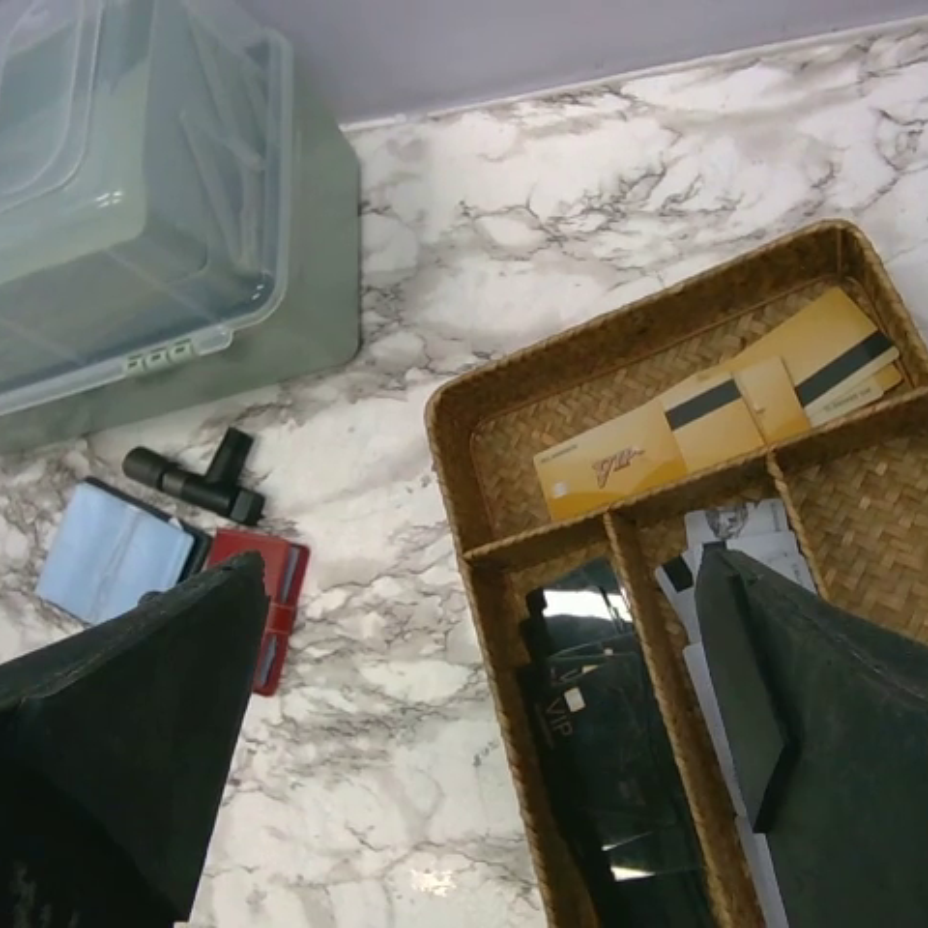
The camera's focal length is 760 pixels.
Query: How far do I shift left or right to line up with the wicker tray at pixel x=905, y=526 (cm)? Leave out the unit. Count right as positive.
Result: 20.5
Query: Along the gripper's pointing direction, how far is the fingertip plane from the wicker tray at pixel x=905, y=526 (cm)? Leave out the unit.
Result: 14.3
